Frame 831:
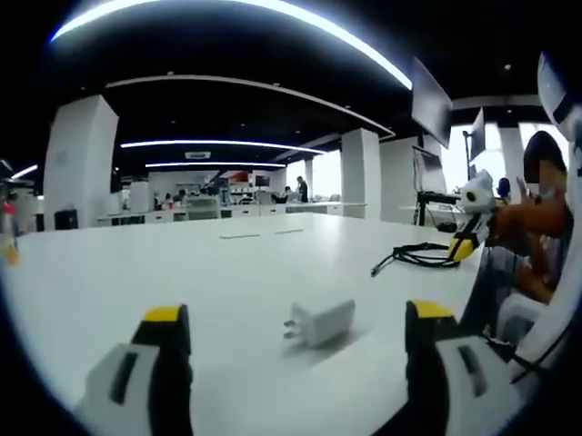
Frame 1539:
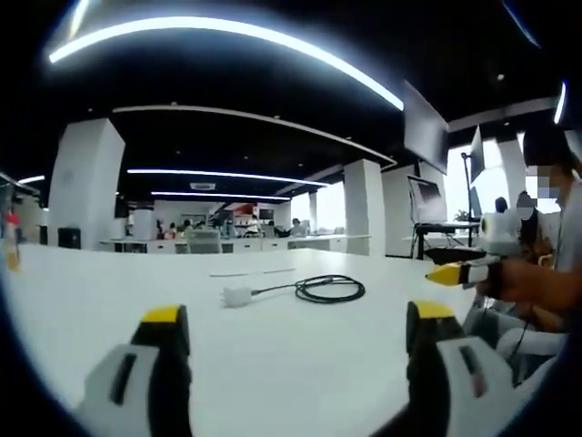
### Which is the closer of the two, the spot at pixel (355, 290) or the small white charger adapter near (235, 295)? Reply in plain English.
Should be the small white charger adapter near (235, 295).

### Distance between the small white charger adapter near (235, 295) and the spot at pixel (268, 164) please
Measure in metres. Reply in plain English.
Roughly 4.878 m.

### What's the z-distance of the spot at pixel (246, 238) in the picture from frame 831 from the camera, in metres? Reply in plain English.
It's roughly 0.572 m from the lens.

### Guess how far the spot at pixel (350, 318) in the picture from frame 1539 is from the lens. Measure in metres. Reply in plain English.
0.267 m or so.

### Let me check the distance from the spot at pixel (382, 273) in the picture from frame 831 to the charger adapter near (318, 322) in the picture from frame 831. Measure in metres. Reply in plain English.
About 0.198 m apart.

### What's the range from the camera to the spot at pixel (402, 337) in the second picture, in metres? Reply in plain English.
0.180 m or so.

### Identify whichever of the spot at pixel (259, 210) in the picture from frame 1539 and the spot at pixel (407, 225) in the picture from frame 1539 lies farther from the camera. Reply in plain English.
Farther: the spot at pixel (259, 210) in the picture from frame 1539

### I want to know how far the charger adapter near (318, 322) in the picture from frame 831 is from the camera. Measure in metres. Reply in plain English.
0.128 m or so.

